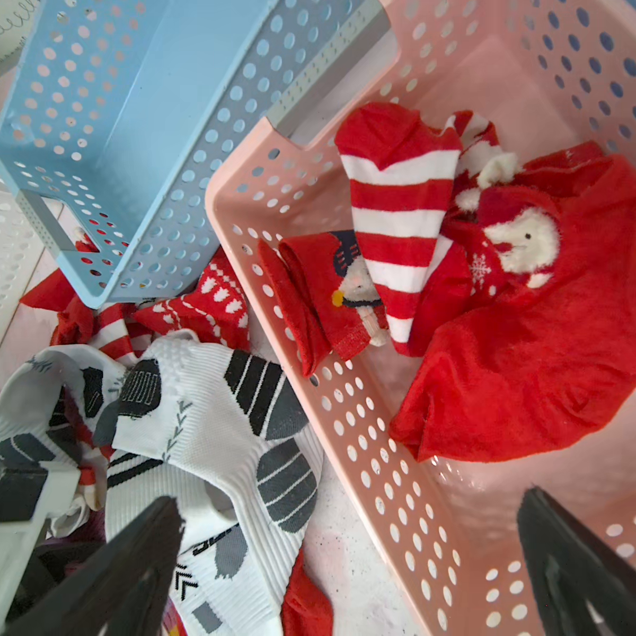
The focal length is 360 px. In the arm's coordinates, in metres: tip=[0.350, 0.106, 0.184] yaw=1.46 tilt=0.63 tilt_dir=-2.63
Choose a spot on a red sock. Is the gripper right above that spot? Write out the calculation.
Red sock: pixel (398, 220)
Spot straight below the gripper: (427, 412)
Error right in the image ≈ -0.012 m
Error up in the image ≈ 0.101 m
Image right, in the arm's axes = (cos(yaw), sin(yaw)) = (cos(1.46), sin(1.46)) = (0.111, 0.994)
Image up, in the arm's axes = (-sin(yaw), cos(yaw)) = (-0.994, 0.111)
Move = error right × image right + error up × image up = -0.012 × (0.111, 0.994) + 0.101 × (-0.994, 0.111) = (-0.102, -0.001) m
New position = tip + move = (0.350, 0.106) + (-0.102, -0.001) = (0.248, 0.105) m
Distance to move = √((-0.102)² + (-0.001)²) = 0.102 m
Lined up (within 0.02 m)? 0.102 ≥ 0.02, so no
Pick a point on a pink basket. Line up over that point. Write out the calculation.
Pink basket: pixel (390, 495)
Spot straight below the gripper: (427, 412)
Error right in the image ≈ -0.021 m
Error up in the image ≈ -0.047 m
Image right, in the arm's axes = (cos(yaw), sin(yaw)) = (cos(1.46), sin(1.46)) = (0.111, 0.994)
Image up, in the arm's axes = (-sin(yaw), cos(yaw)) = (-0.994, 0.111)
Move = error right × image right + error up × image up = -0.021 × (0.111, 0.994) + (-0.047) × (-0.994, 0.111) = (0.044, -0.026) m
New position = tip + move = (0.350, 0.106) + (0.044, -0.026) = (0.394, 0.080) m
Distance to move = √(0.044² + (-0.026)²) = 0.051 m
Lined up already (within 0.02 m)? 0.051 ≥ 0.02, so no
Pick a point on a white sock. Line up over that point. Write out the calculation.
White sock: pixel (227, 417)
Spot straight below the gripper: (427, 412)
Error right in the image ≈ -0.139 m
Error up in the image ≈ -0.015 m
Image right, in the arm's axes = (cos(yaw), sin(yaw)) = (cos(1.46), sin(1.46)) = (0.111, 0.994)
Image up, in the arm's axes = (-sin(yaw), cos(yaw)) = (-0.994, 0.111)
Move = error right × image right + error up × image up = -0.139 × (0.111, 0.994) + (-0.015) × (-0.994, 0.111) = (-0.001, -0.140) m
New position = tip + move = (0.350, 0.106) + (-0.001, -0.140) = (0.349, -0.034) m
Distance to move = √((-0.001)² + (-0.140)²) = 0.140 m
Lined up already (within 0.02 m)? 0.140 ≥ 0.02, so no
